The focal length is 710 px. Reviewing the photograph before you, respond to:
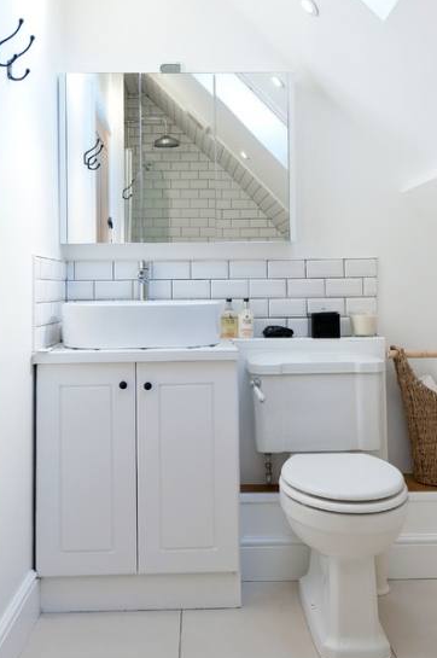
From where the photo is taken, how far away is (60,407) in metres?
2.33

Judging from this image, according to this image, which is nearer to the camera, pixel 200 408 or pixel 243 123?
pixel 200 408

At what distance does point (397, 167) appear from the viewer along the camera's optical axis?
9.23ft

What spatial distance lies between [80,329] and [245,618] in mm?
1062

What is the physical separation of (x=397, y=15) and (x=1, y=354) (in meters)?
1.44

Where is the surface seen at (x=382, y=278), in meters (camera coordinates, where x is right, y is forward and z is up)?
(0.67, 2.94, 0.21)

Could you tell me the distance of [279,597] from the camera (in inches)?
98.3

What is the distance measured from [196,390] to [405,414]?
0.98 meters

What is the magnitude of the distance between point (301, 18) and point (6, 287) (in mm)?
1443

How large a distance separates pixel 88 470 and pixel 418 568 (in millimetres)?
1232

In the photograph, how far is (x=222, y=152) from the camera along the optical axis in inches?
111

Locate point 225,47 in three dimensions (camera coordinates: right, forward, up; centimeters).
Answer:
(3, 292, 118)

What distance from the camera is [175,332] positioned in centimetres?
238

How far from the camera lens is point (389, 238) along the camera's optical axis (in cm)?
294

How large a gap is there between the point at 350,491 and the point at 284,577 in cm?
77

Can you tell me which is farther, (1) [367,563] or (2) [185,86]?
(2) [185,86]

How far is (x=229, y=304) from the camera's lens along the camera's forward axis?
9.62 feet

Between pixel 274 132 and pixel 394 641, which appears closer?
pixel 394 641

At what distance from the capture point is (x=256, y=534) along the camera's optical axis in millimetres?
2633

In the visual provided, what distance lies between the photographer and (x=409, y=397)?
8.96ft

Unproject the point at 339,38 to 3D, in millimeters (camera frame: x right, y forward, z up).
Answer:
(415, 2369, 994)
